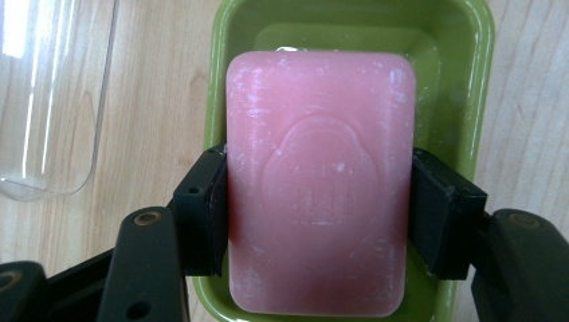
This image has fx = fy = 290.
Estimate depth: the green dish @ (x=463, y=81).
I'd estimate 9.2 cm.
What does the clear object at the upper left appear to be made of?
It appears to be made of transparent plastic.
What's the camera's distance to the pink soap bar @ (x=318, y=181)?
Its depth is about 6.7 cm.
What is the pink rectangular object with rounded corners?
It is a bar of soap.
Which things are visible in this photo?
The photo shows a pink bar of soap, a green dish, a clear plastic object, black gripper fingers and a light wood-grain surface.
